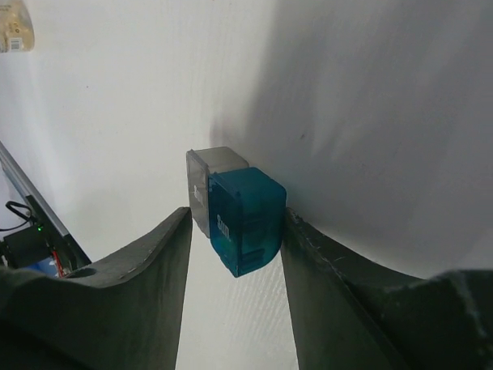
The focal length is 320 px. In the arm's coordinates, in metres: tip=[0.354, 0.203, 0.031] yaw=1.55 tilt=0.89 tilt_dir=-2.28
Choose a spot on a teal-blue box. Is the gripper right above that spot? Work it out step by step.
Teal-blue box: pixel (247, 202)
Spot straight below the gripper: (235, 213)
Error right in the image ≈ 0.019 m
Error up in the image ≈ 0.016 m
Image right, in the arm's axes = (cos(yaw), sin(yaw)) = (cos(1.55), sin(1.55)) = (0.021, 1.000)
Image up, in the arm's axes = (-sin(yaw), cos(yaw)) = (-1.000, 0.021)
Move = error right × image right + error up × image up = 0.019 × (0.021, 1.000) + 0.016 × (-1.000, 0.021) = (-0.016, 0.019) m
Target = tip + move = (0.354, 0.203) + (-0.016, 0.019) = (0.338, 0.222) m
Length of the move = √((-0.016)² + 0.019²) = 0.025 m
Lined up (within 0.02 m)? 0.025 ≥ 0.02, so no
